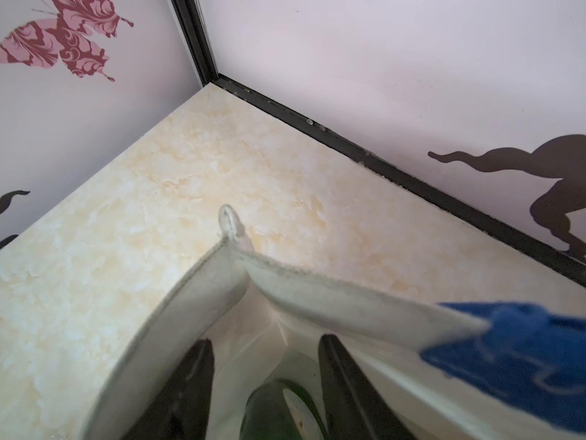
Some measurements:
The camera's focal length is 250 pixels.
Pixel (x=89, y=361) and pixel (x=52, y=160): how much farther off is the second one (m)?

0.111 metres

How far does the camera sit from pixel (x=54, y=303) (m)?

0.300 metres

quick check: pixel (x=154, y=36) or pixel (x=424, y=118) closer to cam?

pixel (x=424, y=118)

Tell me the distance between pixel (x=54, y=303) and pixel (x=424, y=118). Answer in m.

0.536 metres

